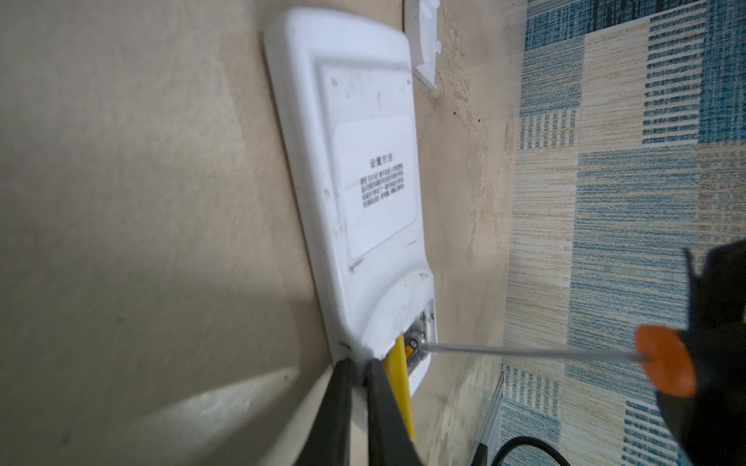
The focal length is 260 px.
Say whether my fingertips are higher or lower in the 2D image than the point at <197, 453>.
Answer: higher
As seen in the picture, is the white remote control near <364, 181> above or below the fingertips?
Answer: above
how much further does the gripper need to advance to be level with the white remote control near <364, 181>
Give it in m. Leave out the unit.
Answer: 0.021
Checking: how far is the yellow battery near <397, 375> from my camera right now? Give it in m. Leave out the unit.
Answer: 0.097
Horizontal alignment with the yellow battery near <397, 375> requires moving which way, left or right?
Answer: right
